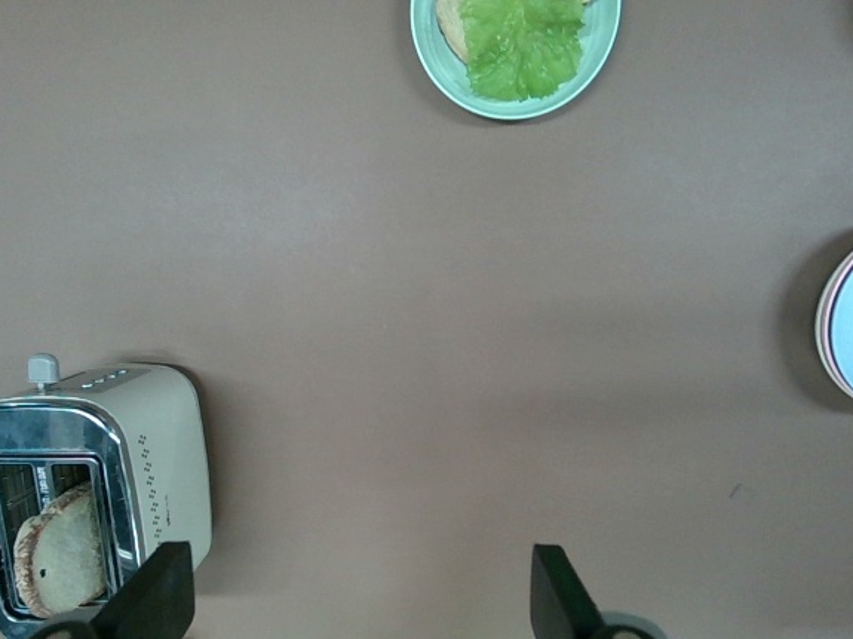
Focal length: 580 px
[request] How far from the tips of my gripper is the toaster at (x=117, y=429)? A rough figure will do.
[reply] 40 cm
